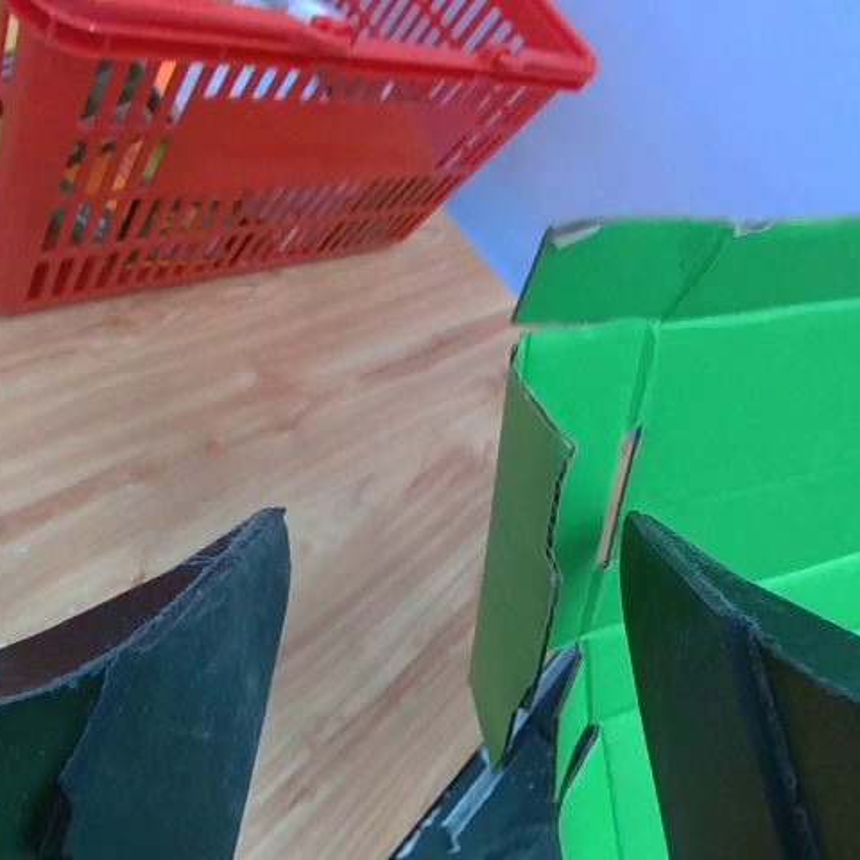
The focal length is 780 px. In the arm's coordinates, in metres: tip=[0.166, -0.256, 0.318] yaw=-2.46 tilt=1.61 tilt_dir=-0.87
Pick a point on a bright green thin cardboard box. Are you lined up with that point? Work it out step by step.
Bright green thin cardboard box: pixel (791, 368)
Spot straight below the gripper: (452, 528)
Error right in the picture ~ 0.045 m
Error up in the picture ~ 0.025 m
Picture right, in the arm's axes = (cos(yaw), sin(yaw)) = (cos(-2.46), sin(-2.46)) = (-0.777, -0.630)
Picture up, in the arm's axes = (-sin(yaw), cos(yaw)) = (0.630, -0.777)
Move = error right * picture right + error up * picture up = 0.045 * (-0.777, -0.630) + 0.025 * (0.630, -0.777) = (-0.019, -0.048) m
New position = tip + move = (0.166, -0.256) + (-0.019, -0.048) = (0.147, -0.304) m
Distance to move = sqrt((-0.019)**2 + (-0.048)**2) = 0.052 m
Lined up (within 0.02 m)? 0.052 >= 0.02, so no
